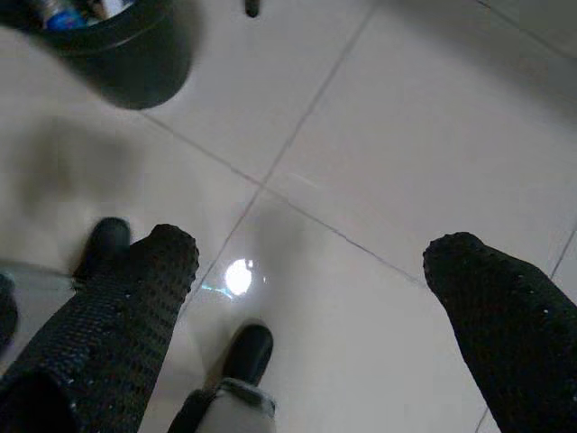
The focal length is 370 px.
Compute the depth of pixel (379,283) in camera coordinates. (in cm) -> Around 62 centimetres.
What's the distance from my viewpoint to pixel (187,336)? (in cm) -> Around 60 centimetres.
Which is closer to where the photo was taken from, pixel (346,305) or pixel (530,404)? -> Pixel (530,404).
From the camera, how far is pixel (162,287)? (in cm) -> Around 8 centimetres.
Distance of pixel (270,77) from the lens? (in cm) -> Around 65 centimetres.
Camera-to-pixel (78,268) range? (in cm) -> Around 58 centimetres.
